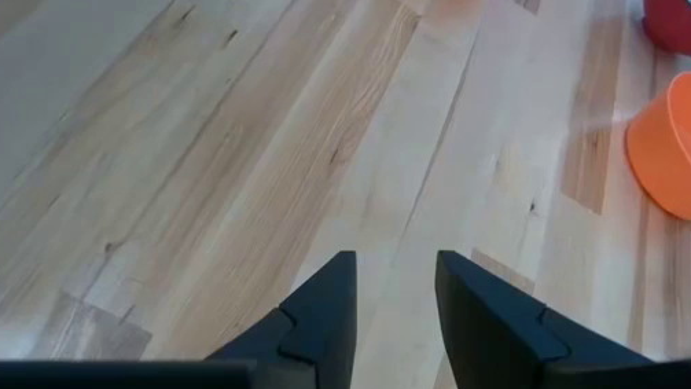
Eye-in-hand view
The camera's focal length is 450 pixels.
[request] How far is pixel x=499, y=355 from where the picture was taken?
1: 1.3 inches
2: 2.7 inches
[reply] 2
[request] How far is pixel x=452, y=224 from where the picture was taken?
1: 5.5 inches
2: 10.3 inches
3: 1.5 inches
4: 2.9 inches
[reply] 2
[request] How far is pixel x=57, y=107 from where the picture was taken?
1: 46.2 inches
2: 26.0 inches
3: 14.7 inches
4: 8.3 inches
[reply] 4
